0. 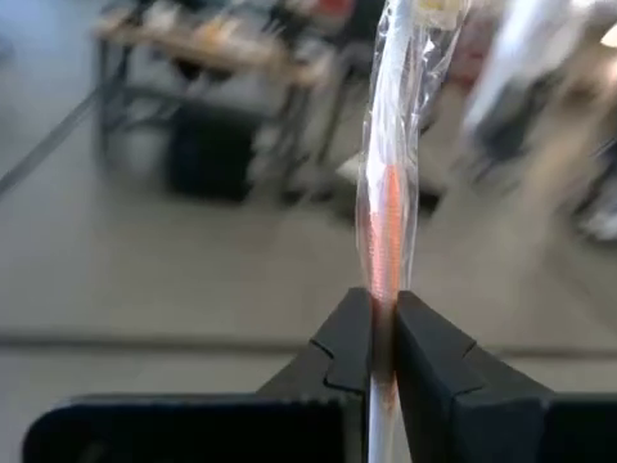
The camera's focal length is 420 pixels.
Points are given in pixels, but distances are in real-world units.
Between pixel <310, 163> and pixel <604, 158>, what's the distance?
9 feet
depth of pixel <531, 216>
12 feet
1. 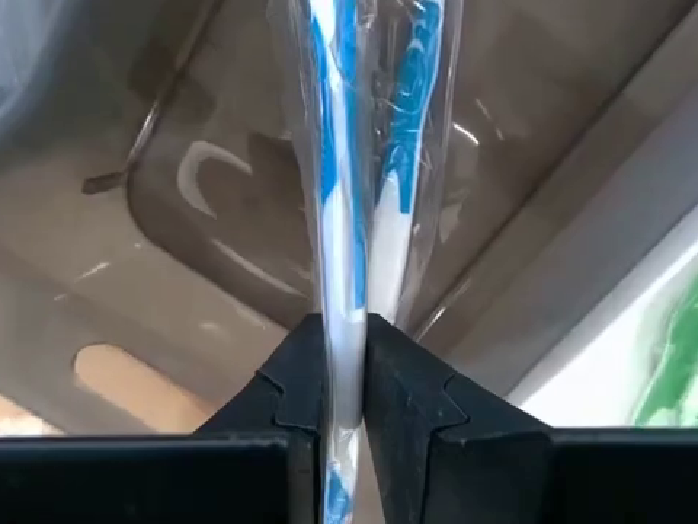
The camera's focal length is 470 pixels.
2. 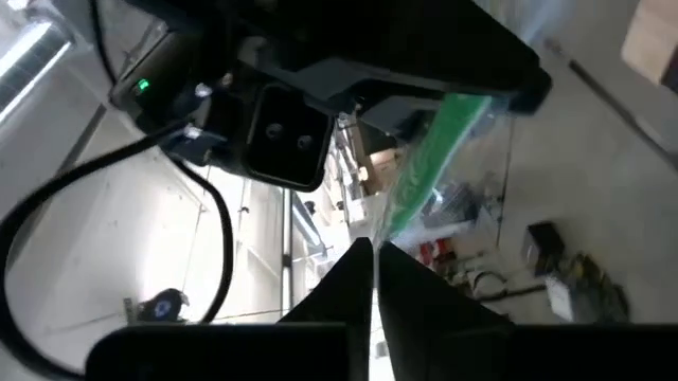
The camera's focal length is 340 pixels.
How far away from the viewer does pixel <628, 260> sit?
7 feet
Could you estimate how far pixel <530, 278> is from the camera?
11 feet
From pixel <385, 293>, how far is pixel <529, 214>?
12 feet
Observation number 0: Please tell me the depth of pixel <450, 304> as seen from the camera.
8 feet
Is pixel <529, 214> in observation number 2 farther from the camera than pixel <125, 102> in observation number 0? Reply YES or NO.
YES
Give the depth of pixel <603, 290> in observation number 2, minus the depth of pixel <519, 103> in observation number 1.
7 feet
